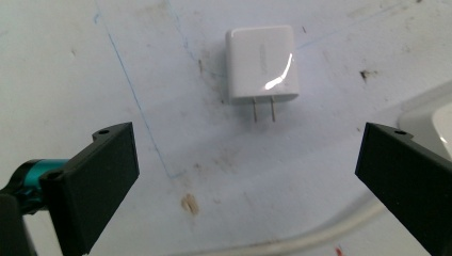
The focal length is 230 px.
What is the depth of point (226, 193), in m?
0.172
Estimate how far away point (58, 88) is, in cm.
18.4
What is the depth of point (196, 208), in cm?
17.2
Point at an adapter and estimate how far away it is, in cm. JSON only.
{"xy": [261, 64], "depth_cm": 15.3}
